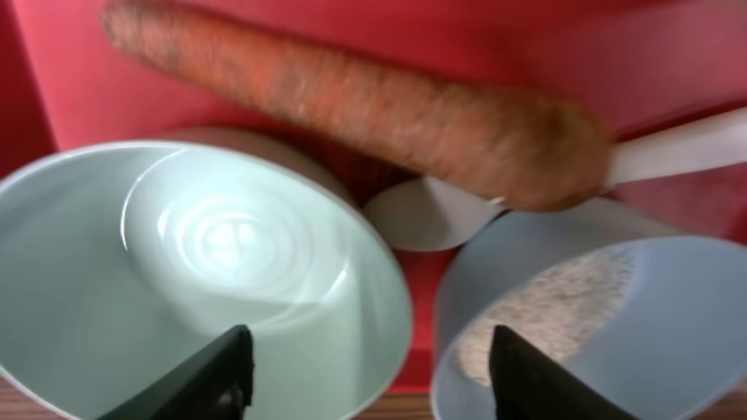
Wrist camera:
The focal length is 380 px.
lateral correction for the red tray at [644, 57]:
right
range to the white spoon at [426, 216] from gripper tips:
2 in
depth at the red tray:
5 in
